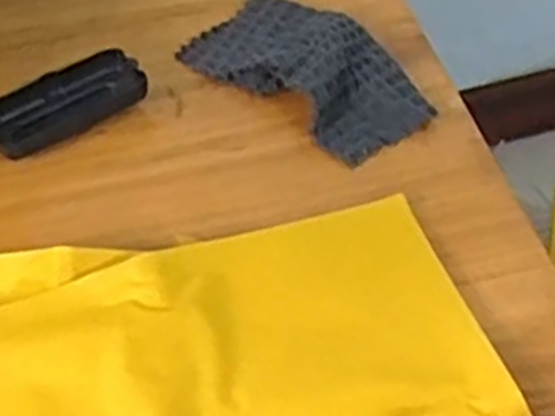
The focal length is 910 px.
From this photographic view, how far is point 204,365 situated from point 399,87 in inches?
9.79

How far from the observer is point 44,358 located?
19.35 inches

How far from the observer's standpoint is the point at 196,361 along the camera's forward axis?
0.488 meters

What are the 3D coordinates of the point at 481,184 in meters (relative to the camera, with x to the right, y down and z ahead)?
(0.131, -0.015, 0.578)

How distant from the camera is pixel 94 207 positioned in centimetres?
59.2

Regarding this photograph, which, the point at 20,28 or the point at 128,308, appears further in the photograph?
the point at 20,28

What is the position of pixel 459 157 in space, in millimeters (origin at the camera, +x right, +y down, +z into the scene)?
(120, -34, 597)

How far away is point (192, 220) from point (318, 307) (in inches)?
4.47

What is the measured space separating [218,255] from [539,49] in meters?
0.782

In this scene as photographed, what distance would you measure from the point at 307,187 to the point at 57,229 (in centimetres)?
16.2

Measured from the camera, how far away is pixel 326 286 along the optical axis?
524 millimetres

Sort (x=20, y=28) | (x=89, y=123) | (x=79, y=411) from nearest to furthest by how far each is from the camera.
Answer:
(x=79, y=411) → (x=89, y=123) → (x=20, y=28)

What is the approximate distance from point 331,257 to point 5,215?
0.214 metres

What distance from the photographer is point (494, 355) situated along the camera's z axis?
488mm

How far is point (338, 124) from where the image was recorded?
2.021ft

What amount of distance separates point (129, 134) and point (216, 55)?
0.091 metres

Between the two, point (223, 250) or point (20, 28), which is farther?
point (20, 28)

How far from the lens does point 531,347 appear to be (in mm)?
505

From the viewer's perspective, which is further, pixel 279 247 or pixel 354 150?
pixel 354 150

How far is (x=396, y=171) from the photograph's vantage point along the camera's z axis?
1.954 ft

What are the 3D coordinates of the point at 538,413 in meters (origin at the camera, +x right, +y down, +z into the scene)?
(0.137, 0.108, 0.481)

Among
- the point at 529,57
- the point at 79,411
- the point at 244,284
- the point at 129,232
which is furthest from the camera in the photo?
the point at 529,57

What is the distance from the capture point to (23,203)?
1.950 feet
